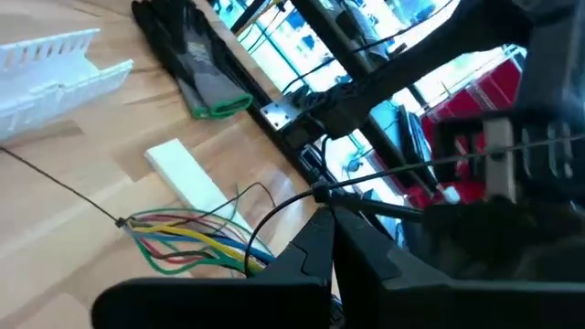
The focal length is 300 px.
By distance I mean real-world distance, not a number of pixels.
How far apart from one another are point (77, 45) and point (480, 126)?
0.427 metres

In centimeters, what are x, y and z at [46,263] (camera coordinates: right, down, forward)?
(-20.2, 7.8, 23.8)

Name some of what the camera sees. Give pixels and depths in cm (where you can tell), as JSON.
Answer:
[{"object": "cables", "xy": [187, 239]}, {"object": "thin black strip", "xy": [320, 193]}, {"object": "white flat strip", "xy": [187, 178], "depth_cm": 37.8}]

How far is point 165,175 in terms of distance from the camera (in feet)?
1.176

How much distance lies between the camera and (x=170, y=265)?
30.8 cm

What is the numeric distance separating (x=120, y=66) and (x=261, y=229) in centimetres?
27.2

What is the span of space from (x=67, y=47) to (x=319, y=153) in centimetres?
42.7

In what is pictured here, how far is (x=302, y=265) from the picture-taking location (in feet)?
0.204

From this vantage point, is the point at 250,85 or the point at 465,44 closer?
the point at 465,44

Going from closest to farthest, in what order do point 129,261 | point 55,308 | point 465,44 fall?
point 55,308
point 129,261
point 465,44

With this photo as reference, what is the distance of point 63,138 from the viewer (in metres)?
0.298

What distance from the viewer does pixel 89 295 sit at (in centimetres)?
24.8

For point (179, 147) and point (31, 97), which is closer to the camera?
point (31, 97)

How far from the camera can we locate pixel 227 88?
1.555ft

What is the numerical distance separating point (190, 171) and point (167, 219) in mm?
78

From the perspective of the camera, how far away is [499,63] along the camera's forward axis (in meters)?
2.211

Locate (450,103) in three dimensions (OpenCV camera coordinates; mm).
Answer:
(1222, -500, 2319)

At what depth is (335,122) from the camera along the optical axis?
19.91 inches
